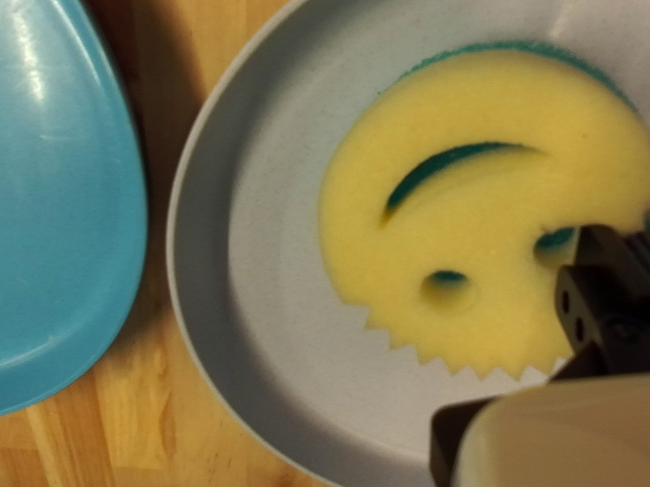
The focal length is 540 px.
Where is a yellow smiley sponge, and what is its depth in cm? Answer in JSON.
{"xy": [500, 153], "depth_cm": 14.4}
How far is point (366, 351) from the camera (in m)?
0.238
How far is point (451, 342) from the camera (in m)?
0.171
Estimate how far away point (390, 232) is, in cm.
15.3
